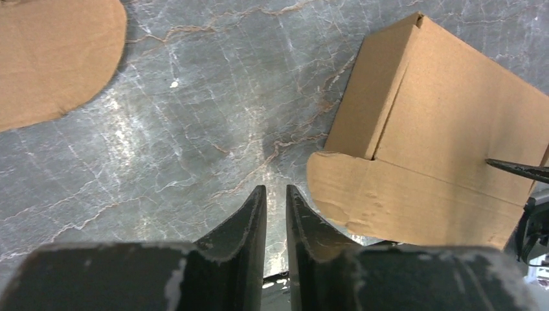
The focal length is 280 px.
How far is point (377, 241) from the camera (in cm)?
25.4
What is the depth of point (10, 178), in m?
0.156
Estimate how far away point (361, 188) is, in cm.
17.3
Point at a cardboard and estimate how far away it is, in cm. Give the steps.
Position in the image: (439, 111)
Edges: (391, 239), (477, 52)
Apparent size = sqrt((477 - 391)**2 + (239 - 52)**2) = 206 px
Real size ~ 13.7 cm
Distance from the camera = focal length * real size / apparent size = 280 * 13.7 / 206 = 18.6 cm
